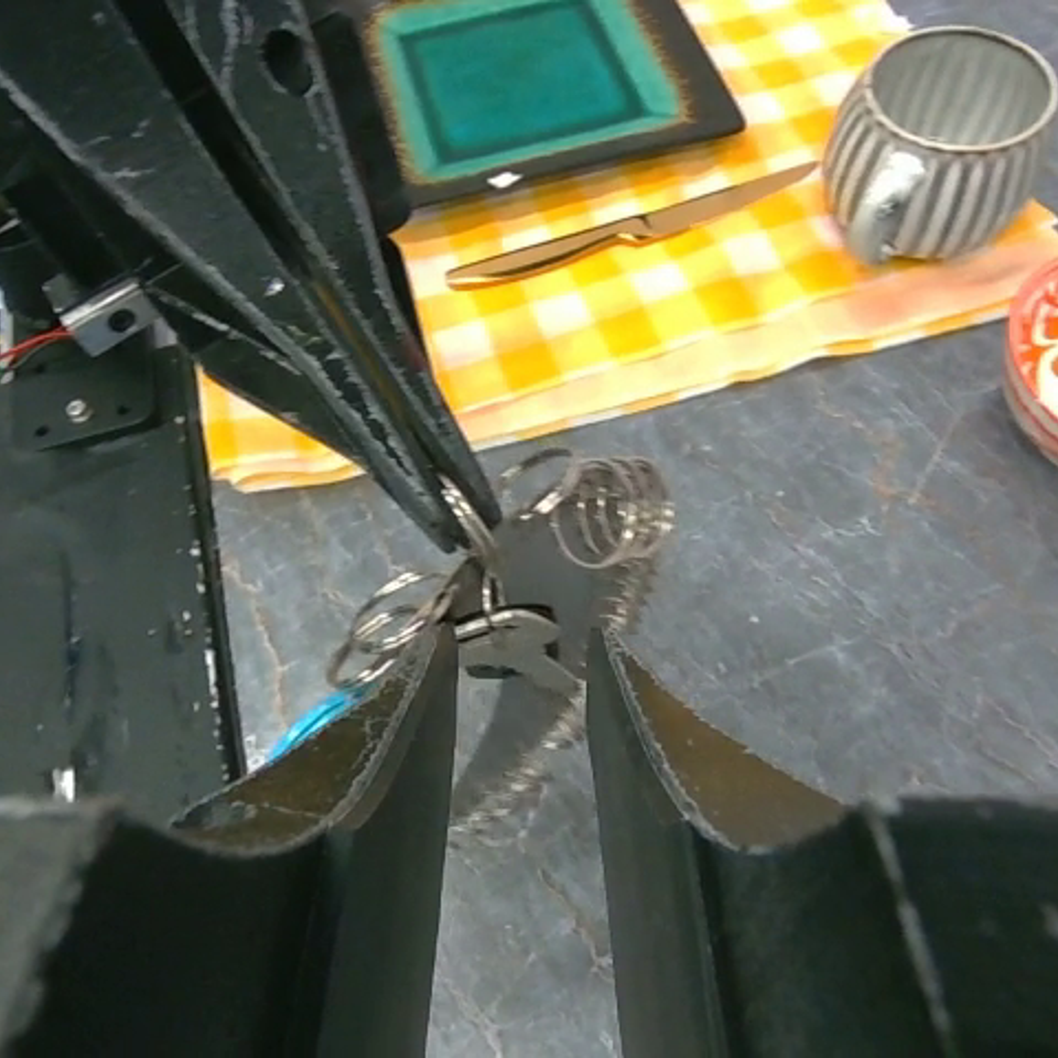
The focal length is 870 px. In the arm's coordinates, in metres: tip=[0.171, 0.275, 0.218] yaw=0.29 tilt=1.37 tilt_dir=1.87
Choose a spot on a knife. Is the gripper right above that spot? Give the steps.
Knife: at (653, 225)
Going straight down, the gripper lands at: (549, 843)
Error right in the picture ≈ 0.061 m
Error up in the picture ≈ 0.309 m
Picture right, in the arm's axes = (cos(yaw), sin(yaw)) = (cos(0.29), sin(0.29)) = (0.958, 0.286)
Picture up, in the arm's axes = (-sin(yaw), cos(yaw)) = (-0.286, 0.958)
Move = error right × picture right + error up × picture up = 0.061 × (0.958, 0.286) + 0.309 × (-0.286, 0.958) = (-0.030, 0.313) m
New position = tip + move = (0.171, 0.275) + (-0.030, 0.313) = (0.141, 0.588) m
Length of the move = √((-0.030)² + 0.313²) = 0.314 m
Lined up (within 0.02 m)? 0.314 ≥ 0.02, so no
